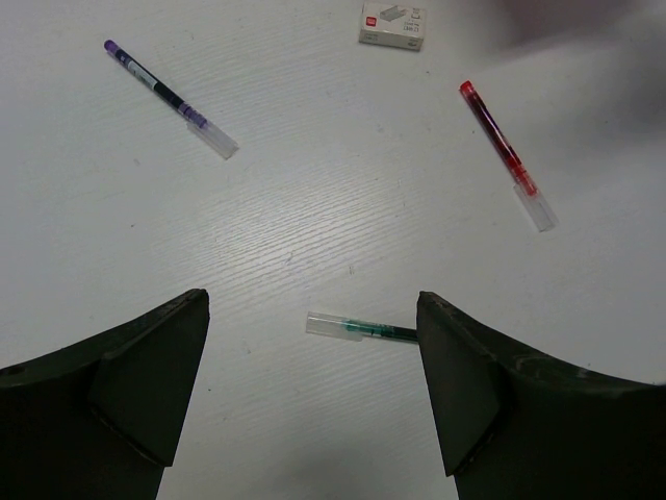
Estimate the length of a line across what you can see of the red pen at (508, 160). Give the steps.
True size ≈ 14.3 cm
Edge pixels: (463, 84), (550, 228)
Size in pixels = sqrt((550 - 463)^2 + (228 - 84)^2) = 168 px
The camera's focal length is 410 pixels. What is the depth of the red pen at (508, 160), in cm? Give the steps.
Distance from the camera = focal length * true size / size in pixels = 410 * 14.3 / 168 = 34.9 cm
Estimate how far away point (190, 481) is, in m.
0.28
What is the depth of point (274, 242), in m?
0.32
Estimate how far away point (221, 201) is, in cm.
32.3
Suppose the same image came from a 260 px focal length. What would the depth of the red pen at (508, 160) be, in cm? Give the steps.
Distance from the camera = focal length * true size / size in pixels = 260 * 14.3 / 168 = 22.1 cm
